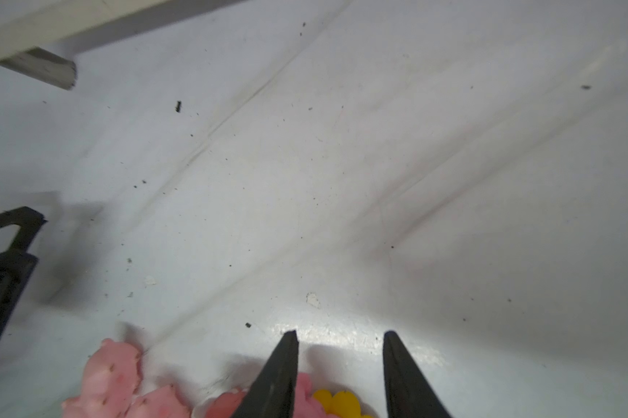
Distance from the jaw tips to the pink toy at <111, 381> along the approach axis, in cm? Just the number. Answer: 4.0
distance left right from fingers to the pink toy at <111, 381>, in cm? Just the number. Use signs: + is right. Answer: -15.8
